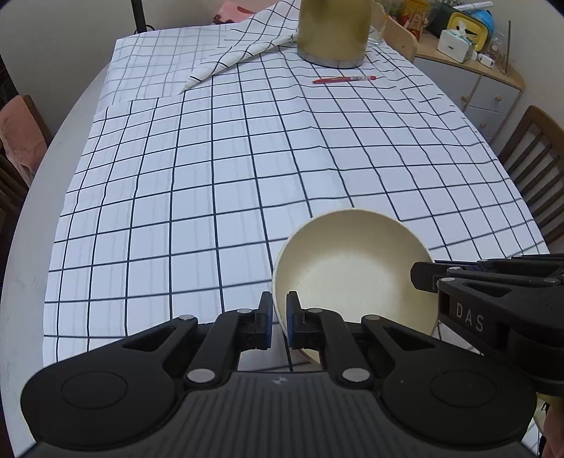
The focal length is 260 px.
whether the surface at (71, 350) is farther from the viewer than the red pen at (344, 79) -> No.
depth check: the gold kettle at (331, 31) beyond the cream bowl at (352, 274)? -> Yes.
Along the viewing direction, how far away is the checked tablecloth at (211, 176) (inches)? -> 11.3 in.
